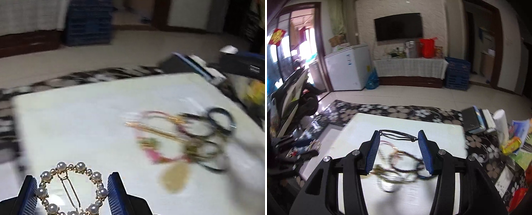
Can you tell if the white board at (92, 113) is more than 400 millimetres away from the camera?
No.
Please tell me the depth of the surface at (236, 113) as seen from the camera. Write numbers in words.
Three hundred forty-six millimetres.
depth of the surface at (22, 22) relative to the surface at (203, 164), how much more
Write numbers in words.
One thousand one hundred forty-seven millimetres.
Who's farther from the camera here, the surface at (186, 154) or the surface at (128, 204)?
The surface at (186, 154).
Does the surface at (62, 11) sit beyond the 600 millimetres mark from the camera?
Yes.
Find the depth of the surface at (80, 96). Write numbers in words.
Two hundred ninety millimetres.
